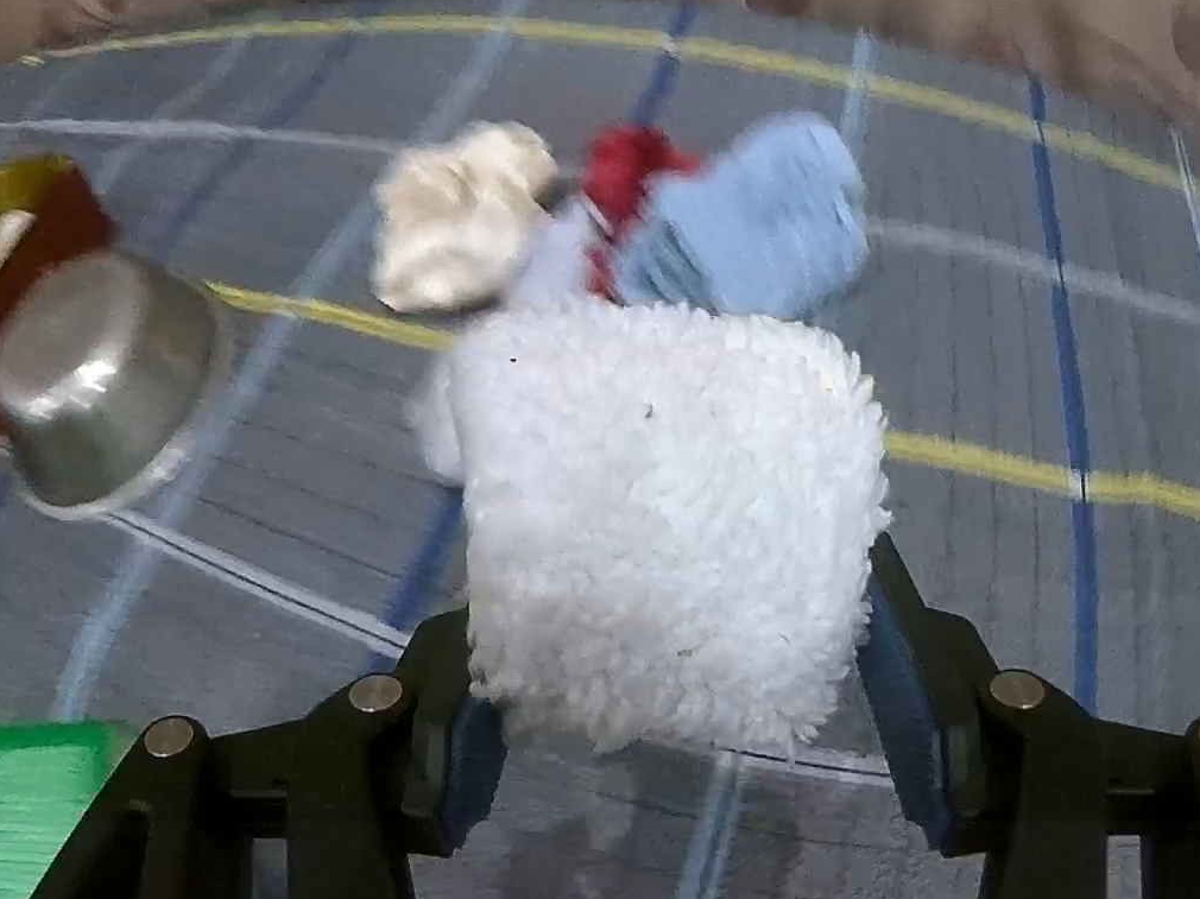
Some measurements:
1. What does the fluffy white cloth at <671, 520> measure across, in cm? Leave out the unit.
5.6
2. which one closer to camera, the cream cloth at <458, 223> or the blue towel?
blue towel
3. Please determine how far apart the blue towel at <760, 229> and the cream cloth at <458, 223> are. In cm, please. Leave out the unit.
11.7
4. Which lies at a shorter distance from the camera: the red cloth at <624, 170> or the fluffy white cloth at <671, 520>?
fluffy white cloth
